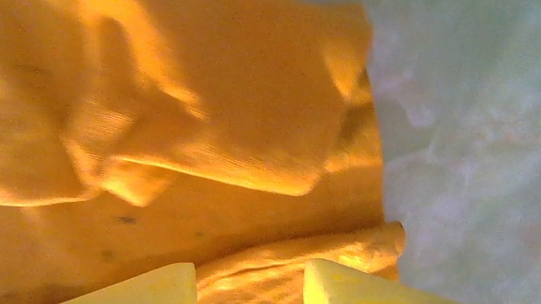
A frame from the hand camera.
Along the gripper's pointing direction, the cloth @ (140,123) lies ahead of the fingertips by 1.1 inches.
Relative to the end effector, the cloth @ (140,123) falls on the left.
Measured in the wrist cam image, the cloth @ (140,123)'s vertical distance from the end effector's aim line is 1.2 inches up.
